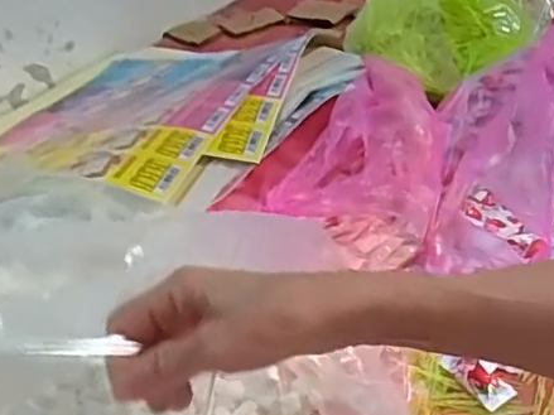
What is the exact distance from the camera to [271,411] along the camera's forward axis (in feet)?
1.629

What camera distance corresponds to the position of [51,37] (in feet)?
3.367

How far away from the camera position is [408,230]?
23.92 inches

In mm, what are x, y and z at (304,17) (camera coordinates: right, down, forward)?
(49, -299, 1135)

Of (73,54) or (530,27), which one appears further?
(73,54)

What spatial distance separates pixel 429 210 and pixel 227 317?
0.311 metres

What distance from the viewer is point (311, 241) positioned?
1.917 ft

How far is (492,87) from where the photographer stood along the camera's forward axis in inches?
27.48

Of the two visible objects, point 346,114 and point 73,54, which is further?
point 73,54

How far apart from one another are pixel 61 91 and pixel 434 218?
0.635 m

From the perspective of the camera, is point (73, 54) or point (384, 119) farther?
point (73, 54)

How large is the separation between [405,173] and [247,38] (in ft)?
1.797

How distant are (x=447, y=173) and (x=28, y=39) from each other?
2.003 ft

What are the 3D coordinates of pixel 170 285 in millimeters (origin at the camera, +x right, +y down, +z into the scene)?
(-48, 38, 357)

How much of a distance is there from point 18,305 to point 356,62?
44.4cm

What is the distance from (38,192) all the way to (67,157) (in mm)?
71

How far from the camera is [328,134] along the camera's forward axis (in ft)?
2.194

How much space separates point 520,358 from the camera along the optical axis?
361mm

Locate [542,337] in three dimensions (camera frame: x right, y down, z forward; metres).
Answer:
(0.137, 0.068, 0.347)

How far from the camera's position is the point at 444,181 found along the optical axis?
2.123 feet

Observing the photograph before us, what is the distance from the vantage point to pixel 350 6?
3.740ft
